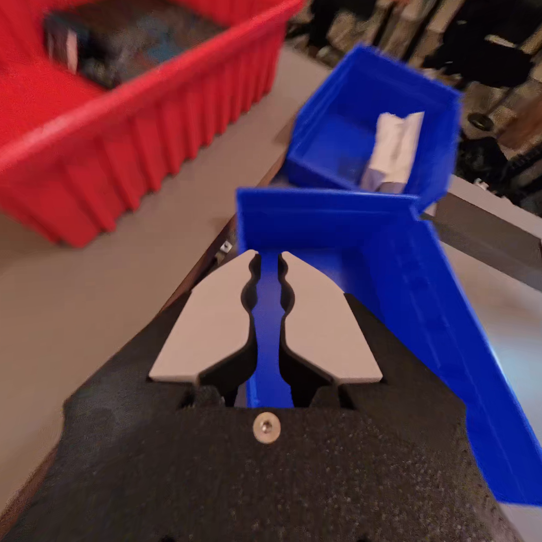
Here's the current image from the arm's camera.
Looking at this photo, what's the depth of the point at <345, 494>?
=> 40 millimetres
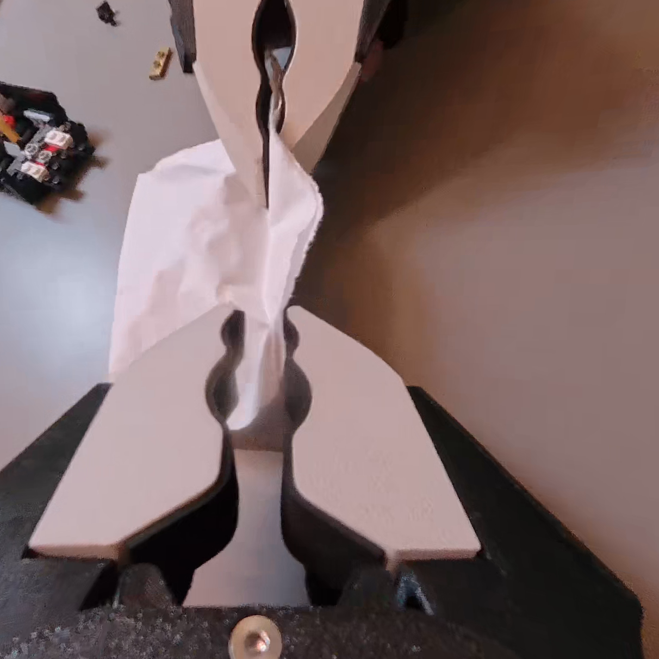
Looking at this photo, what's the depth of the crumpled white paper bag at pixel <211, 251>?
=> 167 millimetres
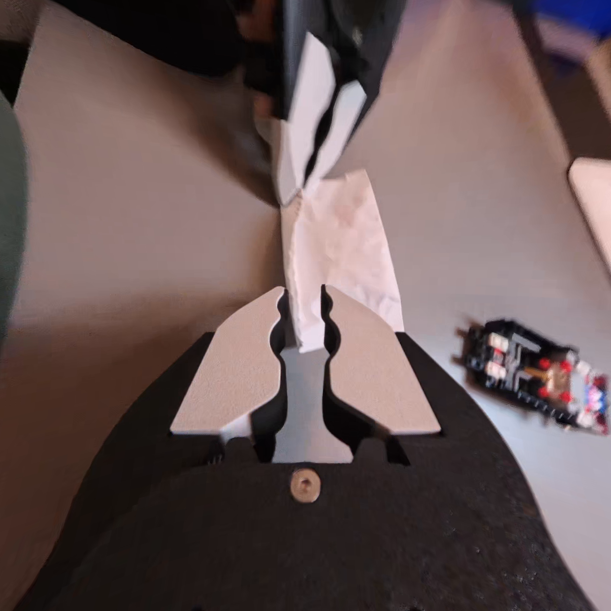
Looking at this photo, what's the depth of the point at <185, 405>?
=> 68 millimetres
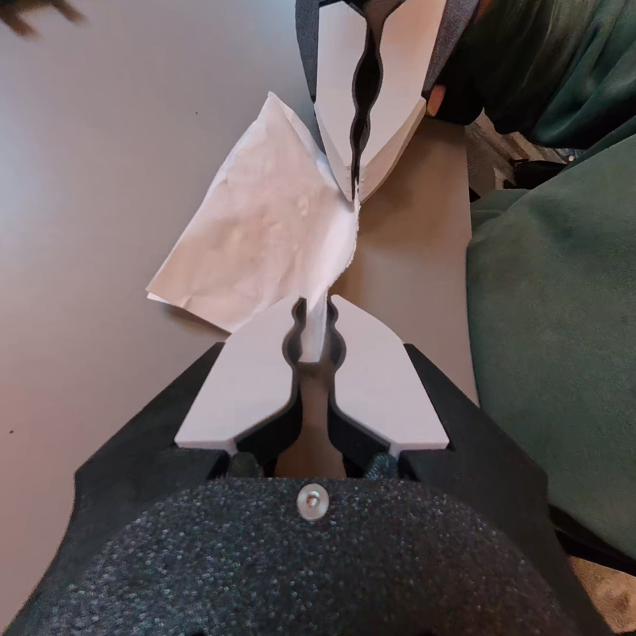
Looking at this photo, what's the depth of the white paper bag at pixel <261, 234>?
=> 141 millimetres
